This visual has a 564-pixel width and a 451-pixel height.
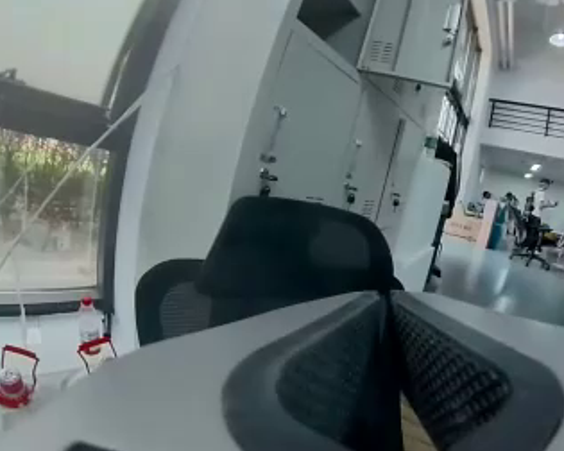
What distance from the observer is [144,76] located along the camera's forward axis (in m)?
0.91

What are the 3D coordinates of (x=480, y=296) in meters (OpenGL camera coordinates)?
(1.808, -0.790, -2.162)

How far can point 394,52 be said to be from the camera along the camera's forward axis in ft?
1.88

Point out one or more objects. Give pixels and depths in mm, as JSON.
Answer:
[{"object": "chair", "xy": [267, 258], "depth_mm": 491}]

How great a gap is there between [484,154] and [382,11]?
563.9cm

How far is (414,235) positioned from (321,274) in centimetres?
96.8

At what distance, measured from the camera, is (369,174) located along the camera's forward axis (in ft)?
2.71

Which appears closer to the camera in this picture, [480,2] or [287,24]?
[287,24]

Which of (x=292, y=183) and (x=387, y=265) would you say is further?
(x=292, y=183)

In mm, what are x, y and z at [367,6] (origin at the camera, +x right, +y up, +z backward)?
(205, 635, -601)

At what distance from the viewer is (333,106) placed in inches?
23.94

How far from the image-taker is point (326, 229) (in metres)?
0.54

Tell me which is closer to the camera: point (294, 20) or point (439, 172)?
point (294, 20)

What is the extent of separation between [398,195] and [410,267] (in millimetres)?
424

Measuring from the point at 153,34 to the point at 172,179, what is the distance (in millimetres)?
615

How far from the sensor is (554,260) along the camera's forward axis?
2965 mm

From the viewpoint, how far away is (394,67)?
22.71 inches

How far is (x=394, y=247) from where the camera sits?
1.21 m
